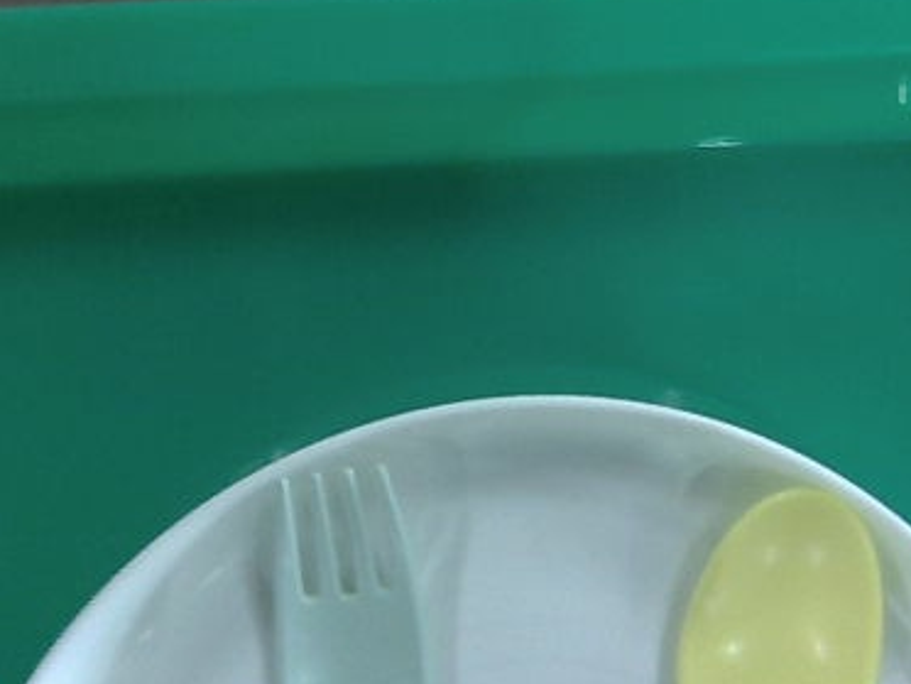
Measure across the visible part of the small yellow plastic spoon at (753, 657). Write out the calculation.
Actual size ≈ 3.5 cm
Edges: (679, 657), (880, 657)
Apparent size = 880 - 679 = 201 px
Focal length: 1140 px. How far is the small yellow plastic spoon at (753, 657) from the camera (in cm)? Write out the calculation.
Distance = focal length × actual size / apparent size = 1140 × 3.5 / 201 = 19.9 cm
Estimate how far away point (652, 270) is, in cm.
20.8
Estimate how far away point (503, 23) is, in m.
0.173
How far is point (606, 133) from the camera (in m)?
0.202
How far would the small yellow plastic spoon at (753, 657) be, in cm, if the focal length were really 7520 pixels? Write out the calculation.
Distance = focal length × actual size / apparent size = 7520 × 3.5 / 201 = 130.9 cm
